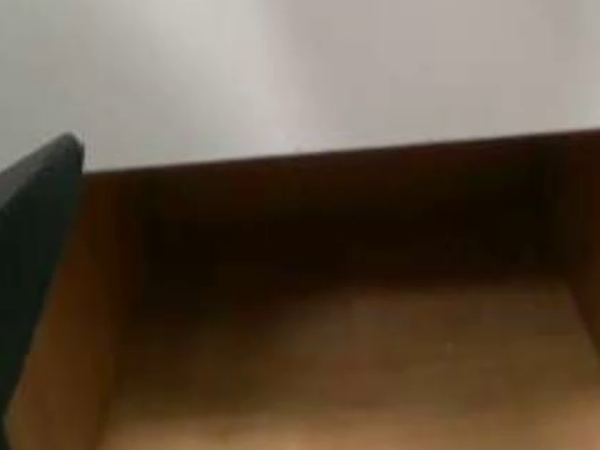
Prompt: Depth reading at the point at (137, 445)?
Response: 49.1 cm

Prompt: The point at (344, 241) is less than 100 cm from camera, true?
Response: yes

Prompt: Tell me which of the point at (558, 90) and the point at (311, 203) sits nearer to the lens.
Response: the point at (558, 90)

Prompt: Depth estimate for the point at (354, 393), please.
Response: 50.4 cm

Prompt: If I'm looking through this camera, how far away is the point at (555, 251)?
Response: 57.6 cm

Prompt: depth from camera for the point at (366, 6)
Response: 27.0 cm

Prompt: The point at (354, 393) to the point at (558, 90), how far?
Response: 26.4 cm

